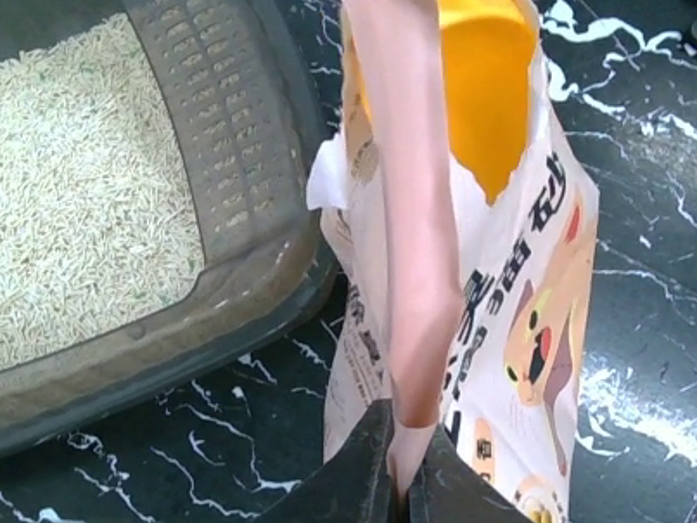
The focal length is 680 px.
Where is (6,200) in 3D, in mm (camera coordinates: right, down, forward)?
(-205, -36, 429)

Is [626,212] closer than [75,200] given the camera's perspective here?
Yes

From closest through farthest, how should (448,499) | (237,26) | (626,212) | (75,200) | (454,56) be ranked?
(448,499)
(454,56)
(237,26)
(626,212)
(75,200)

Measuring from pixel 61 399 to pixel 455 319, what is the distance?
0.28 metres

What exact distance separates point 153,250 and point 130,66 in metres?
0.12

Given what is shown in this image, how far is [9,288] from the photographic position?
0.41 m

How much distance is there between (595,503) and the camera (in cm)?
35.3

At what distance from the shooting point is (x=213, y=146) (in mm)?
355

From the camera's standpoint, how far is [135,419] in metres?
0.41

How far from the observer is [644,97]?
0.40m

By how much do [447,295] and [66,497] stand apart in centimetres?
38.5

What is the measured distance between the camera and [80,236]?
40.9 cm

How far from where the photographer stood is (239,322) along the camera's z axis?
0.32m

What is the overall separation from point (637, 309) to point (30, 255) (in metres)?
0.36

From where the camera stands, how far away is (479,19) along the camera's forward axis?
18.6cm

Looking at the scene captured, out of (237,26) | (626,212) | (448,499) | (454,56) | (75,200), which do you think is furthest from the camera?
(75,200)

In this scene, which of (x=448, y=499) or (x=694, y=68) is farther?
(x=694, y=68)

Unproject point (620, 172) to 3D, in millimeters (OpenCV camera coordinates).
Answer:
(162, -53, 395)

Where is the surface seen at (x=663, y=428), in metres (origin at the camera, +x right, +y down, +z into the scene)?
(0.176, 0.093, 0.356)

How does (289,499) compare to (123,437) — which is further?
(123,437)

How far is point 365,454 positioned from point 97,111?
1.230 ft

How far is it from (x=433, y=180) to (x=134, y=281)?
1.124ft

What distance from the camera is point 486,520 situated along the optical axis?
0.08 metres
